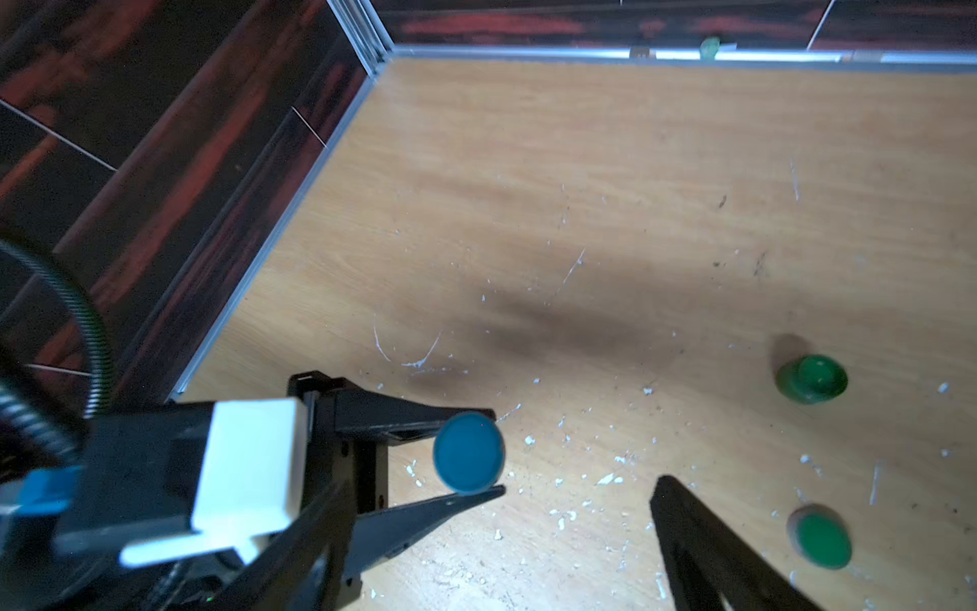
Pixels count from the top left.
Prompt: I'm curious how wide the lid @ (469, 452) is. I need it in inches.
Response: Around 1.3 in, I'd say.

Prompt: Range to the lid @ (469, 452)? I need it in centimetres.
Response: 15.2 cm.

